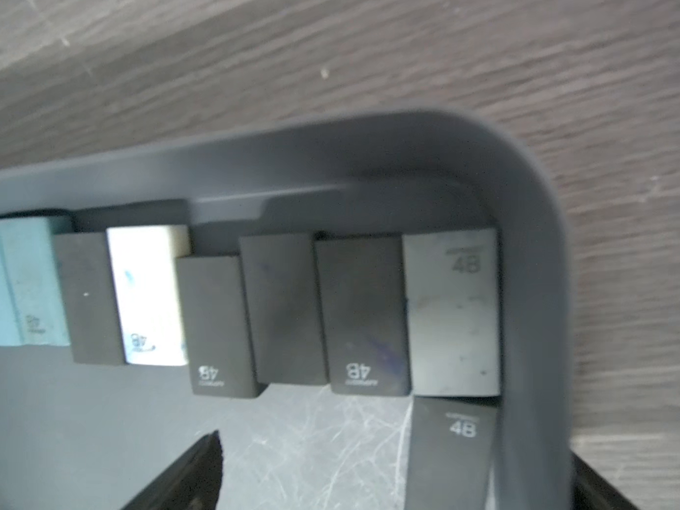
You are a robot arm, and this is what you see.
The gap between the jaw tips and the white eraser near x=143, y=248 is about 100 millimetres.
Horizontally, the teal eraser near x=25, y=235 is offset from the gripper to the left.
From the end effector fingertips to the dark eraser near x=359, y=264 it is 50 millimetres.
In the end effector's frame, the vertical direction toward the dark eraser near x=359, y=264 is up.
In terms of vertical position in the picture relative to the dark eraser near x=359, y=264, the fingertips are further down.
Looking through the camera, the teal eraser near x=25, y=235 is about 121 millimetres away.
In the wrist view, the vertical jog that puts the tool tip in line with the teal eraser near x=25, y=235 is 42 millimetres up.
